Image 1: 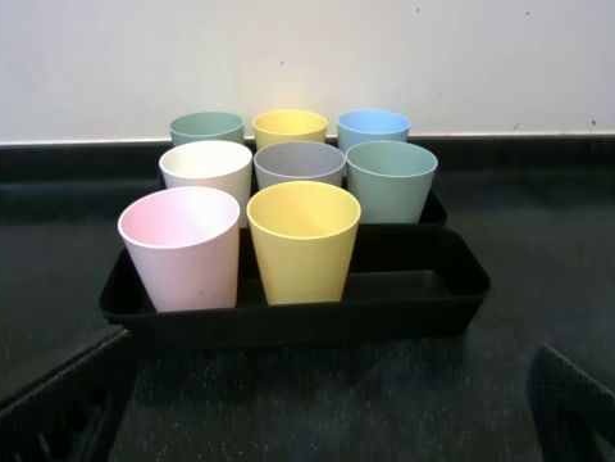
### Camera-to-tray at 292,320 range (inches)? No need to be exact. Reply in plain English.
In this image, the depth of the tray at 292,320 is roughly 11 inches.

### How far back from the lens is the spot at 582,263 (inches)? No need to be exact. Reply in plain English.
Measured from the camera, the spot at 582,263 is 15 inches away.

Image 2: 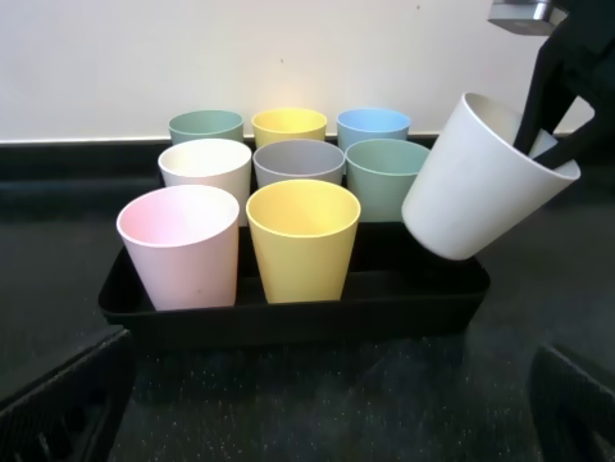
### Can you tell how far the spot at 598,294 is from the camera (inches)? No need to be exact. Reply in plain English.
The camera is separated from the spot at 598,294 by 13 inches.

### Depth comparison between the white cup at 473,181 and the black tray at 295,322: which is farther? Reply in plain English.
Out of the white cup at 473,181 and the black tray at 295,322, the one further from the camera is the black tray.

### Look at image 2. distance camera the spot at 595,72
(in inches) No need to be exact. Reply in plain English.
In camera coordinates, the spot at 595,72 has a depth of 7 inches.

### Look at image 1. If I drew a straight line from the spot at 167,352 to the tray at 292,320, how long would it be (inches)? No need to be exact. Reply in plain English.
The segment joining the spot at 167,352 and the tray at 292,320 has a length of 4 inches.

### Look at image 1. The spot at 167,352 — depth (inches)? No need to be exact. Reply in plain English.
The depth of the spot at 167,352 is 11 inches.

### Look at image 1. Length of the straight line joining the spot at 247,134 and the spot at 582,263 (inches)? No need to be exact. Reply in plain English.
Going straight from the spot at 247,134 to the spot at 582,263 covers 15 inches.

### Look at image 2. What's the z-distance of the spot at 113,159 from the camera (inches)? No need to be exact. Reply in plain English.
The spot at 113,159 appears at a camera distance of 19 inches.

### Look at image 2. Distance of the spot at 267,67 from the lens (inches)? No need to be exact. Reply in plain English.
The camera sees the spot at 267,67 at a depth of 18 inches.

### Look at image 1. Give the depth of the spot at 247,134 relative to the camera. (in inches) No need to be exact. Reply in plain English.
From the lens, the spot at 247,134 is about 19 inches away.

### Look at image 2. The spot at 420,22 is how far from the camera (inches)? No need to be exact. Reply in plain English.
The range from the camera to the spot at 420,22 is 18 inches.

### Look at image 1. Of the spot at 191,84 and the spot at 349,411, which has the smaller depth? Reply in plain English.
Comparing the spot at 191,84 with the spot at 349,411, the nearer to the camera is the spot at 349,411.

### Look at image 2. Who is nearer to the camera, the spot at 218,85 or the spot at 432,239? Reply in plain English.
Looking at the spot at 218,85 and the spot at 432,239, what sits nearer the lens is the spot at 432,239.

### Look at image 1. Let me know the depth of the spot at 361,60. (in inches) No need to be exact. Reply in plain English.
Looking through the camera, the spot at 361,60 is about 18 inches away.

